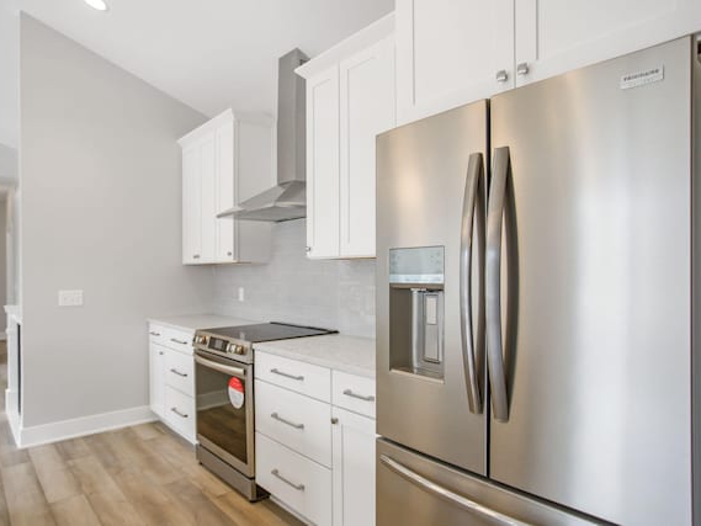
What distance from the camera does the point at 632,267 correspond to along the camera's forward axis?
1016mm

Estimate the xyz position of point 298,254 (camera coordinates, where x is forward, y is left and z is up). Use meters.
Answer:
(3.36, 0.38, 0.06)

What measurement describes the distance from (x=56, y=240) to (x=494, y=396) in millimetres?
3607

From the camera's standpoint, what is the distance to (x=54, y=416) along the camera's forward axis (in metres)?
3.57

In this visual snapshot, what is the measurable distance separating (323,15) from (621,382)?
2346mm

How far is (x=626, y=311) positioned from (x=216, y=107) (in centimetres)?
384

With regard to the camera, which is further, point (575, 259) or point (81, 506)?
point (81, 506)

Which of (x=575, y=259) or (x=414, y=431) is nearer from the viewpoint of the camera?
(x=575, y=259)

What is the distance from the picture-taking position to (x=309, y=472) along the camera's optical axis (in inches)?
86.5

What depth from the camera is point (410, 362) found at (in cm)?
161

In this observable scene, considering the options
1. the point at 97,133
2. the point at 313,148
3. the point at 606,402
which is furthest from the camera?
the point at 97,133

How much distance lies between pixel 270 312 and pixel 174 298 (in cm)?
113

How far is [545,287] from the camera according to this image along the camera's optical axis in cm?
115

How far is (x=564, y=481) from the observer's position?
1.12m

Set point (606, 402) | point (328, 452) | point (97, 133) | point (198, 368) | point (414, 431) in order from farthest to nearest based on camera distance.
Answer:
point (97, 133) > point (198, 368) > point (328, 452) > point (414, 431) > point (606, 402)

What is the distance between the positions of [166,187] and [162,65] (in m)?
1.02

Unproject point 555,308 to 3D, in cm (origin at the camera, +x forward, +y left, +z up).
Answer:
(113, -49, -11)

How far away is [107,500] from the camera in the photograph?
2.64 metres

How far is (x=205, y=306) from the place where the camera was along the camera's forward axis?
440cm

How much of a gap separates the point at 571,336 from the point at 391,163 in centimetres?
80

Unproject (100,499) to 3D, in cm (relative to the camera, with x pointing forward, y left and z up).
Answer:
(265, 144, -136)

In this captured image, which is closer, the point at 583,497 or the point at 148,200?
the point at 583,497

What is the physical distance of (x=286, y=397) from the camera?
2341mm
